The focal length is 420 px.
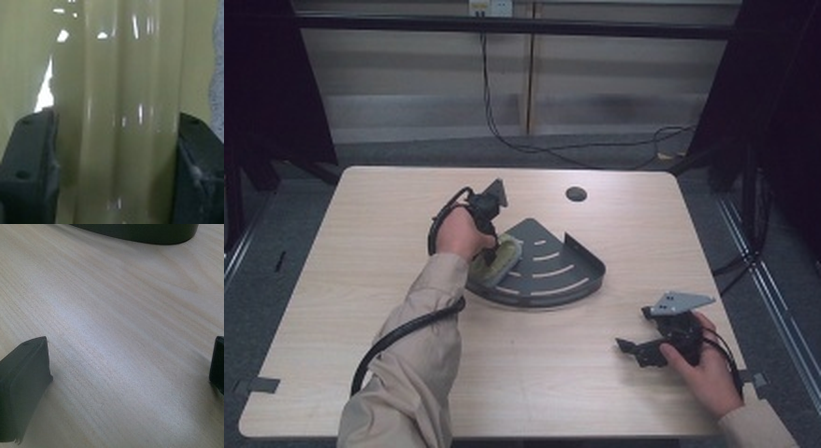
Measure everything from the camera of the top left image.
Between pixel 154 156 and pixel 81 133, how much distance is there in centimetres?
1.7

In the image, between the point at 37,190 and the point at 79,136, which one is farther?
the point at 79,136

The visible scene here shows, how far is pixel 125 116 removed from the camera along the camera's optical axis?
0.090 metres

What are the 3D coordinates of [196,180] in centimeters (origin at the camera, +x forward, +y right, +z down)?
(8.0, 1.6, 1.3)

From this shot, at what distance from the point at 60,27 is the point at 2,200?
0.041 m

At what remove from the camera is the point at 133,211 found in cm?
9.2

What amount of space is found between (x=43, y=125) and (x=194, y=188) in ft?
0.110

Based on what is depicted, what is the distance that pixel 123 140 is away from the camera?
9.1 cm

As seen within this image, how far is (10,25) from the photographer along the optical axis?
0.311 feet

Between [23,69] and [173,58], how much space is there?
0.034 meters

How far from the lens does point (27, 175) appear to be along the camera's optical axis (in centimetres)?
7.4

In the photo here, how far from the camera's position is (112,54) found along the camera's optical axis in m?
0.088

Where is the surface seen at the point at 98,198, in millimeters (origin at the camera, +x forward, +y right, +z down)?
(92, -3, 19)

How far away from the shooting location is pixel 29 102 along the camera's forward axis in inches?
3.75

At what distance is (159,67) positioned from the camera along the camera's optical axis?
90 mm

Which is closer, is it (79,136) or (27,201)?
(27,201)

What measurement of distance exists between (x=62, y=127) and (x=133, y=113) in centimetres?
1.6

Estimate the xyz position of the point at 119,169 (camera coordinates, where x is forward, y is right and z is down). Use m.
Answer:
(0.091, 0.001, 0.013)

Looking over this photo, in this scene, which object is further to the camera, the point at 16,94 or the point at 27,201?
the point at 16,94

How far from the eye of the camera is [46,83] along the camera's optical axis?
0.308ft

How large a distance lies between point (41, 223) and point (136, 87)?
0.035m
